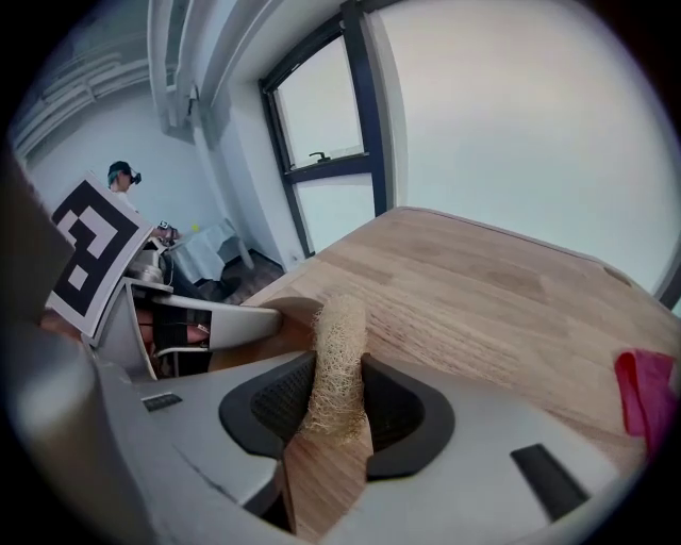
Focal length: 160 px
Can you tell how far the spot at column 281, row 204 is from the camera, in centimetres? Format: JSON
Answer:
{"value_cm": 126.2}
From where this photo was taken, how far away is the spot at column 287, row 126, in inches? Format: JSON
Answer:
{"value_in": 36.9}
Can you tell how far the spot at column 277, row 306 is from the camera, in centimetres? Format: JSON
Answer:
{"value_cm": 13.8}
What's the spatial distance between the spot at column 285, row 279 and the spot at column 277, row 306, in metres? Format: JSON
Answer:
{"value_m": 0.124}
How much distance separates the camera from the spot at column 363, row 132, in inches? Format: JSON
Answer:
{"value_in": 23.2}
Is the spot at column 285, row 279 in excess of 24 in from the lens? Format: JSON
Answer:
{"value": false}
